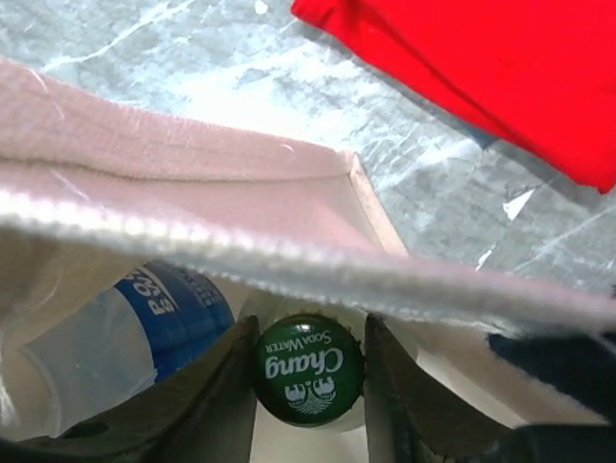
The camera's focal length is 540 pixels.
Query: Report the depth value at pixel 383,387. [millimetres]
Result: Looks like 101 mm.
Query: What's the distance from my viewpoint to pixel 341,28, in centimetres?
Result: Pixel 341,28 sits about 28.2 cm away.
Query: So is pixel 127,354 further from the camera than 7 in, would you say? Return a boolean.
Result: false
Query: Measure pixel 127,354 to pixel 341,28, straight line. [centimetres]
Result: Looks like 21.0 cm.
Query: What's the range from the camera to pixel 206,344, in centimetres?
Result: Maybe 16.6 cm.
